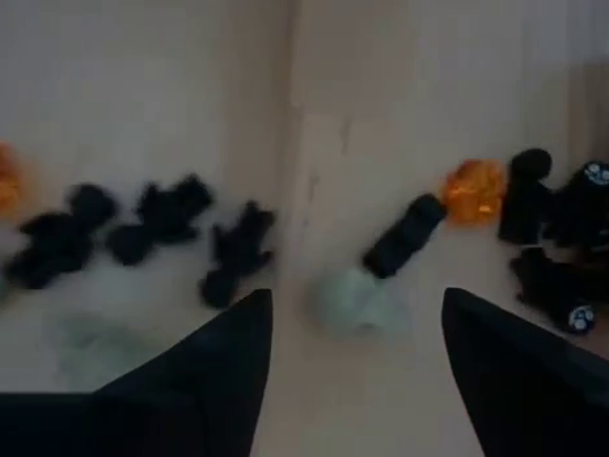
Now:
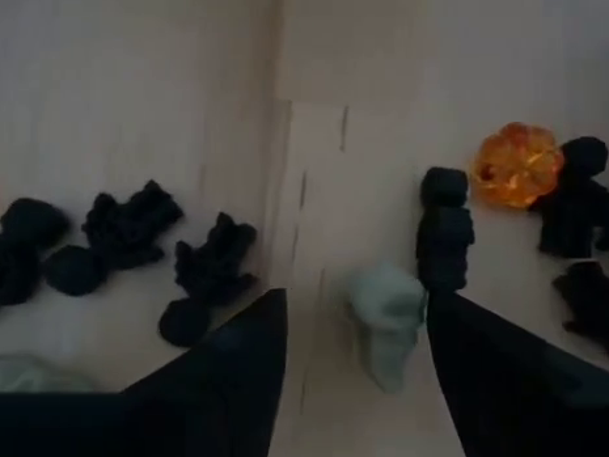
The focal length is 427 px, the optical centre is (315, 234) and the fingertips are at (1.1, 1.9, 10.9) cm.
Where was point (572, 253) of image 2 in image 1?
[524, 240]
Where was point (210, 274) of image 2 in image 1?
[237, 251]
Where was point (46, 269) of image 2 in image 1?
[101, 243]
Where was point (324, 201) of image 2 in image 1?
[328, 194]
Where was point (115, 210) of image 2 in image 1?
[163, 196]
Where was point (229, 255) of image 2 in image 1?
[253, 236]
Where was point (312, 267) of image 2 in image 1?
[318, 248]
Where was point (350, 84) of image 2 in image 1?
[351, 97]
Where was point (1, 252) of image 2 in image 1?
[71, 228]
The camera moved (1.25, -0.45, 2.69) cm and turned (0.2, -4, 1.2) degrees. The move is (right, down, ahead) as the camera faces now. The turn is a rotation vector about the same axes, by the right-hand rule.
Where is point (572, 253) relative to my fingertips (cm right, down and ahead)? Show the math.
In image 1: (524, 240)
Lens distortion: small
Corrected for the turn = (524, 240) rotated by (-0.2, 4, -1.2) degrees = (562, 237)
Disparity in y = 237 - 253 = -16 px
Pixels from centre = 237 - 234 = 3 px
Depth = (focal length * move down - pixels from centre * move ahead) / disparity = (427 * (-0.45) - 3 * 2.69) / (-16) = (-192.15 - 8.07) / (-16) = -200.22 / (-16) = 12.5 cm
Right of the camera = (x - centre x) * depth / focal length = (572 - 315) * 12.5 / 427 = 7.5 cm
Down from the camera = (y - centre y) * depth / focal length = (253 - 234) * 12.5 / 427 = 0.6 cm
From the fingertips = (right, down, depth) - fingertips = (7.5, 0.6, 12.5) - (1.1, 1.9, 10.9) = (6.4, -1.3, 1.6) cm
Would the fingertips close on that exact spot? no
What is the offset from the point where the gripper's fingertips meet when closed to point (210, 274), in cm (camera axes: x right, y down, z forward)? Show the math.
In image 1: (237, 251)
Lens distortion: small
Corrected for the turn = (237, 251) rotated by (-0.2, 4, -1.2) degrees = (268, 254)
Disparity in x = 268 - 210 = 58 px
Pixels from centre = 268 - 315 = -47 px
Depth = (focal length * move right - pixels from centre * move ahead) / disparity = (427 * 1.25 - (-47) * 2.69) / 58 = (533.75 - (-126.43)) / 58 = 660.18 / 58 = 11.4 cm
Right of the camera = (x - centre x) * depth / focal length = (210 - 315) * 11.4 / 427 = -2.8 cm
Down from the camera = (y - centre y) * depth / focal length = (274 - 234) * 11.4 / 427 = 1.1 cm
From the fingertips = (right, down, depth) - fingertips = (-2.8, 1.1, 11.4) - (1.1, 1.9, 10.9) = (-3.9, -0.8, 0.5) cm
Would the fingertips close on that exact spot? maybe
